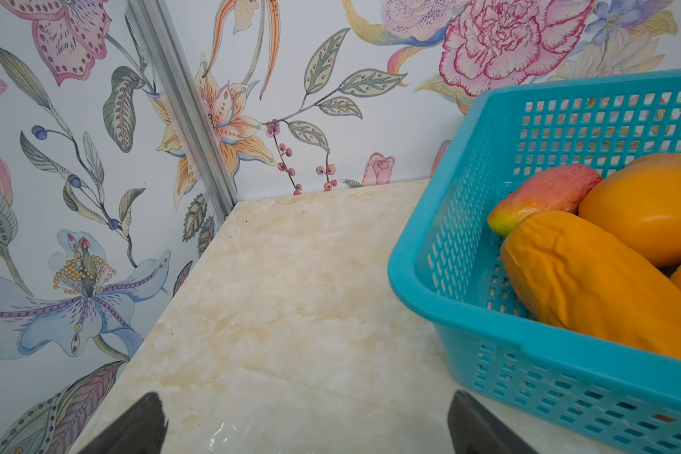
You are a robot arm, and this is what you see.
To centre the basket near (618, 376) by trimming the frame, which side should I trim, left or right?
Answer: left
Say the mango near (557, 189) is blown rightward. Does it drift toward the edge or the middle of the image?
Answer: the edge
